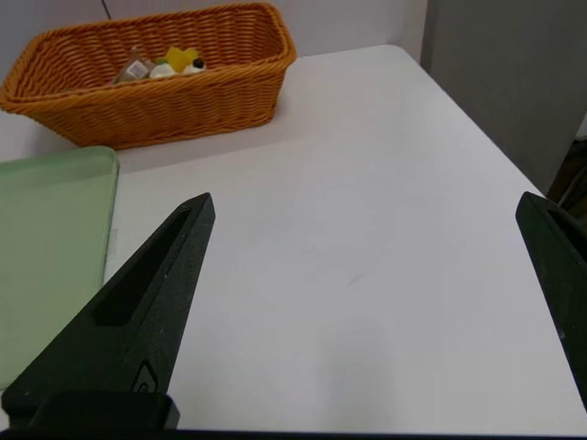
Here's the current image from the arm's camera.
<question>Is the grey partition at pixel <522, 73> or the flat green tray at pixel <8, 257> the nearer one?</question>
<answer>The flat green tray.</answer>
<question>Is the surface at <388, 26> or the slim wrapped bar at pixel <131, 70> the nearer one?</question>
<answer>The slim wrapped bar at pixel <131, 70>.</answer>
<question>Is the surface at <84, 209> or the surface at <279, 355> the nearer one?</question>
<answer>The surface at <279, 355>.</answer>
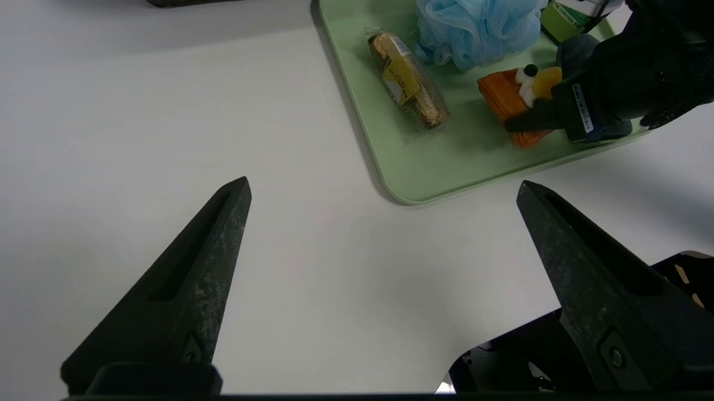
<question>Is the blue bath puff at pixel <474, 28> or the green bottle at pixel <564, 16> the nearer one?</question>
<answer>The blue bath puff.</answer>
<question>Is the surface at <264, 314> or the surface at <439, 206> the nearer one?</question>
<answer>The surface at <264, 314>.</answer>
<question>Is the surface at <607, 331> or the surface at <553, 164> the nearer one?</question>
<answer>The surface at <607, 331>.</answer>
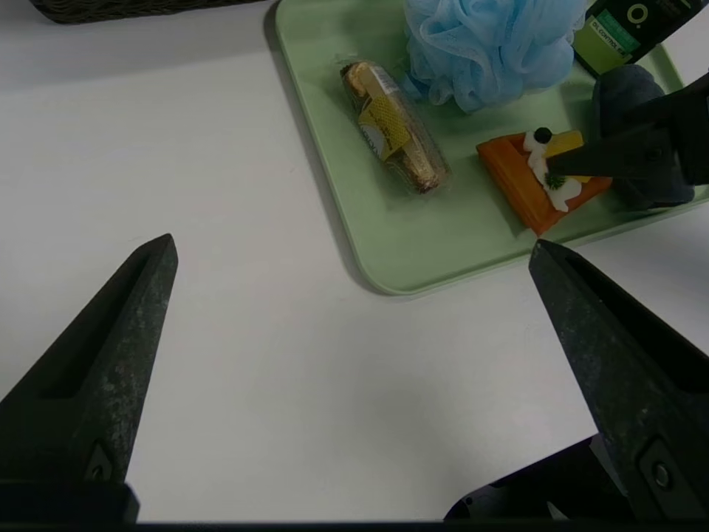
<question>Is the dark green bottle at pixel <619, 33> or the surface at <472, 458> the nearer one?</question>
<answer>The surface at <472, 458>.</answer>
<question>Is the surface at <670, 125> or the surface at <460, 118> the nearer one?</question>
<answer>The surface at <670, 125>.</answer>
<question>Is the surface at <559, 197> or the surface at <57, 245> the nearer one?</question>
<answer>The surface at <57, 245>.</answer>
